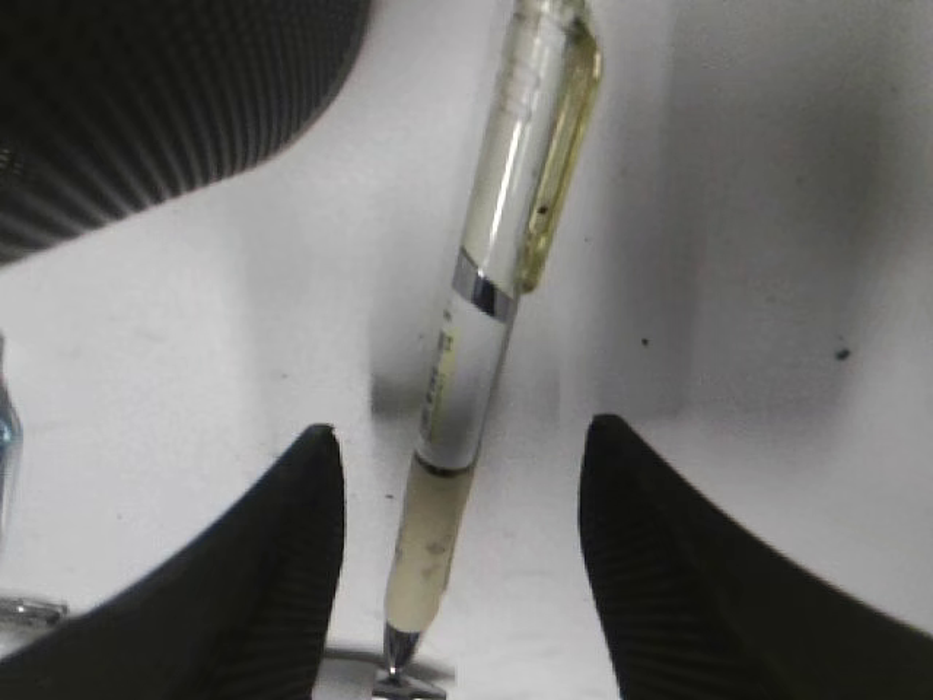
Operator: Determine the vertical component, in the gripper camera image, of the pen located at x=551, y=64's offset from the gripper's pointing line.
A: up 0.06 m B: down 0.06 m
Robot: A
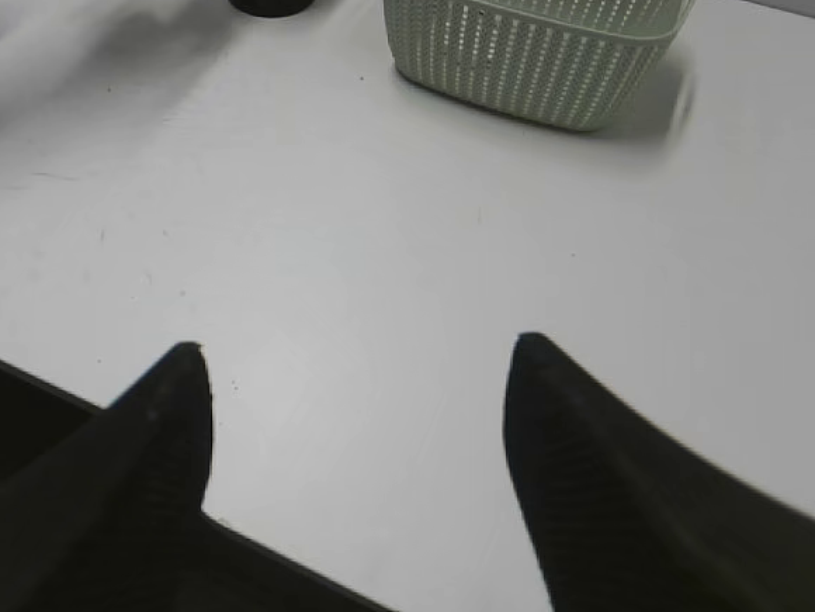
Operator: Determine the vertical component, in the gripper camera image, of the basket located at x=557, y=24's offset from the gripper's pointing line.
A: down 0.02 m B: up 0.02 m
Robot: B
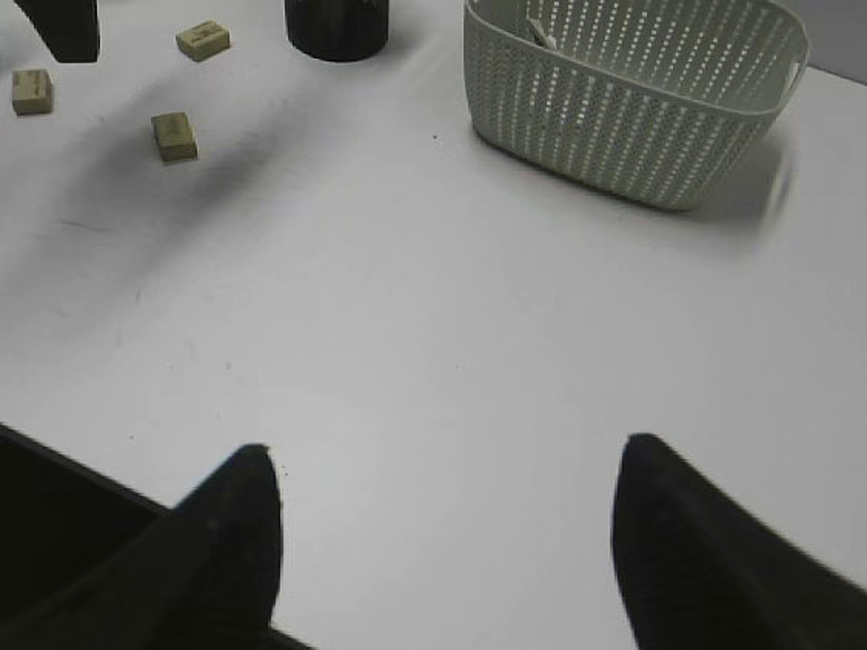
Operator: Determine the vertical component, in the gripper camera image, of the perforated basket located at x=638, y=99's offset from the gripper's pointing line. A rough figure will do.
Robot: Up 0.02 m.
